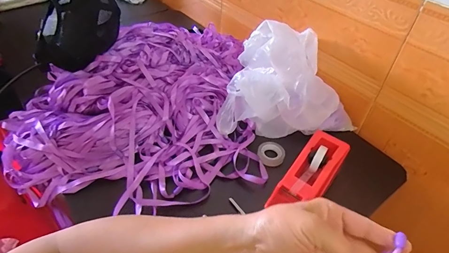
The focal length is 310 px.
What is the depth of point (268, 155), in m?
0.537
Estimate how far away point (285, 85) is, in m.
0.440
